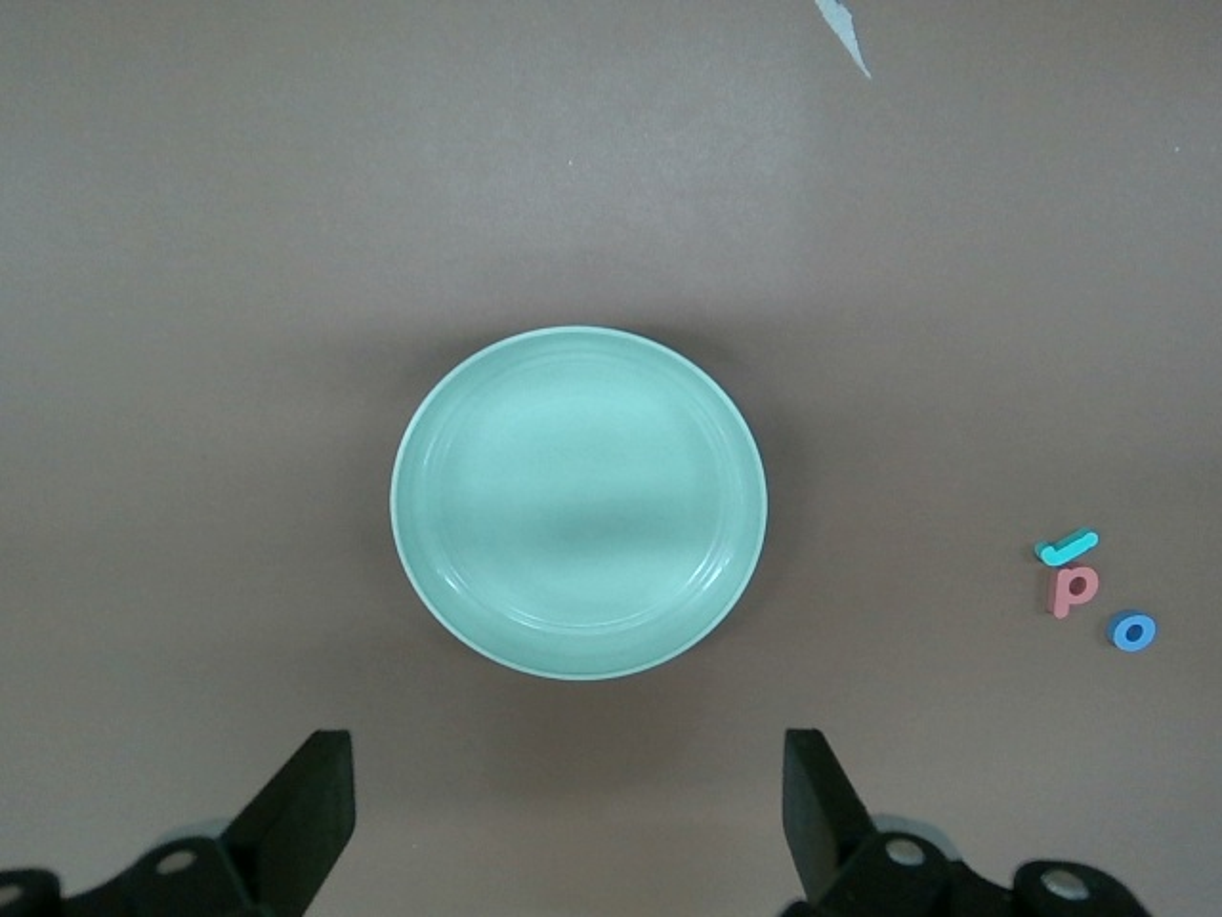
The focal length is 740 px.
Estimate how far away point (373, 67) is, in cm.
35.1
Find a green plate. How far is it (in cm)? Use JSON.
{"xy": [579, 497], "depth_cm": 40.9}
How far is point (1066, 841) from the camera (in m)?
0.487
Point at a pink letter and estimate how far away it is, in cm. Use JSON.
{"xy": [1075, 583], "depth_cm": 43.5}
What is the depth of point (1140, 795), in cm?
47.7
